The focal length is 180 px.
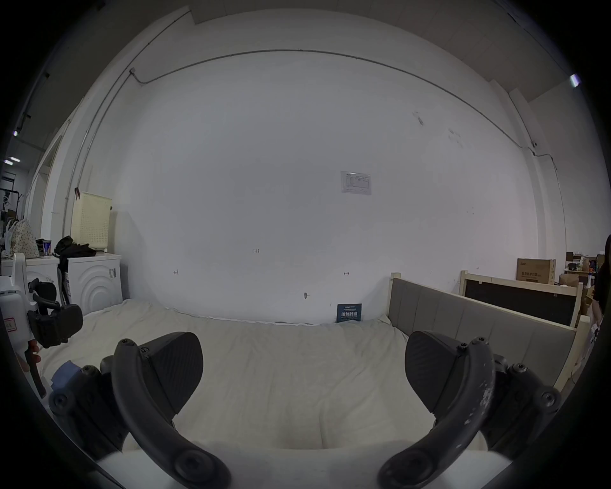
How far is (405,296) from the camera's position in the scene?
93.2 cm

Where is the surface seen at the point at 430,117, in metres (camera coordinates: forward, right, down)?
(1.281, 1.319, -1.347)

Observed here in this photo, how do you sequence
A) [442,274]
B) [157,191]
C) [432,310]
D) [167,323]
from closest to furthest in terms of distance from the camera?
[432,310], [167,323], [157,191], [442,274]

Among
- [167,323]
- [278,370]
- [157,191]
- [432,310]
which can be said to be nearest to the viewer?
[278,370]

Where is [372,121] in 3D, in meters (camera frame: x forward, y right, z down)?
(1.232, 0.563, -1.050)

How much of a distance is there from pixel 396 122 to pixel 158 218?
2.192 metres

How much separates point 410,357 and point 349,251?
3.769 ft

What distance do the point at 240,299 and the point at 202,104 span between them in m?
1.726

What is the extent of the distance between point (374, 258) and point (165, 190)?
1696 millimetres

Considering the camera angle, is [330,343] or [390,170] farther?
[390,170]

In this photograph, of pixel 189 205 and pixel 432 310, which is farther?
pixel 189 205

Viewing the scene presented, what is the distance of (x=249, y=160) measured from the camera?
1.168 metres

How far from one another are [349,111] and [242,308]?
5.764 ft

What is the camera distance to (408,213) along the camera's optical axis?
1.233 m

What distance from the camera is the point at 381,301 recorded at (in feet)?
3.947

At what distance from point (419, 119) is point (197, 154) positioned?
205.7 cm

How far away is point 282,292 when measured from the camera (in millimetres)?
1166

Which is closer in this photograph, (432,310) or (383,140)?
(432,310)

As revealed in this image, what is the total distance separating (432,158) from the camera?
49.79 inches

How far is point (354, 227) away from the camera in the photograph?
120.6cm

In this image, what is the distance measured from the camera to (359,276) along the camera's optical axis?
47.28 inches

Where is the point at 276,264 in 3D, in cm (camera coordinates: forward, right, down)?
(117.0, -19.2, 12.7)

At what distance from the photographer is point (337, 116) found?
121.3cm
